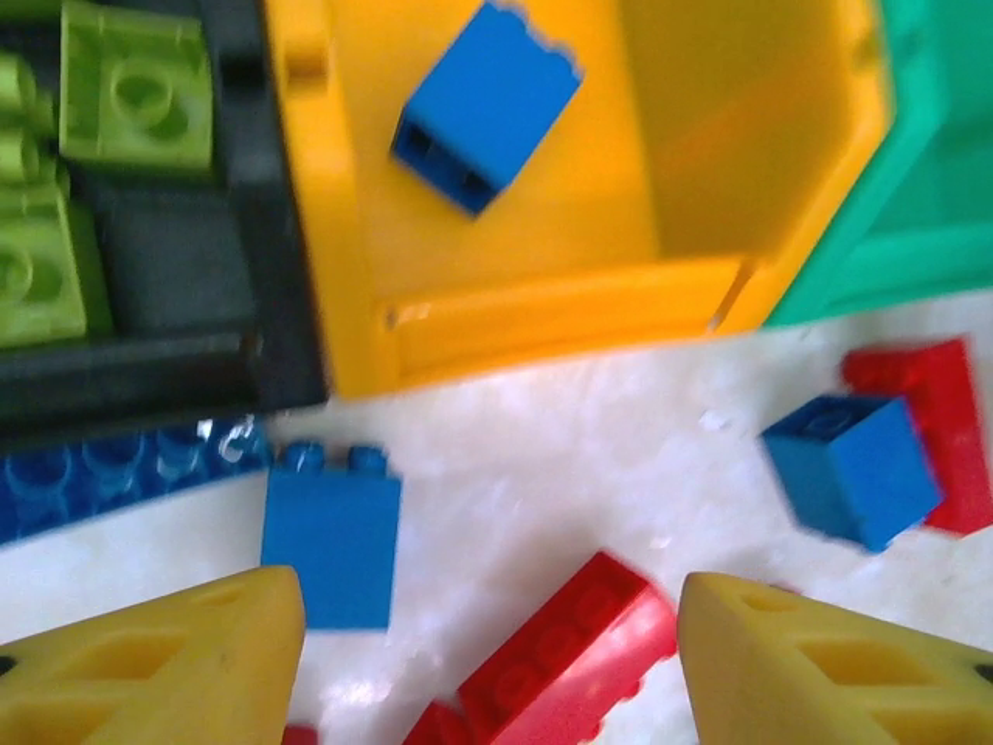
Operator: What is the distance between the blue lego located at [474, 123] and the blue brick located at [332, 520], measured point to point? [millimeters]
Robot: About 102 mm
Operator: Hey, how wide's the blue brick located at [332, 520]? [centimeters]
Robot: About 3.1 cm
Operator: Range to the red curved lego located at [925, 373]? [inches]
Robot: About 7.6 in
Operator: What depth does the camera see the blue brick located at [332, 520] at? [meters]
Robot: About 0.146 m
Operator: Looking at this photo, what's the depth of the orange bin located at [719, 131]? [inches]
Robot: About 6.4 in
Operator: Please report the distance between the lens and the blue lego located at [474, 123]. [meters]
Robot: About 0.149 m
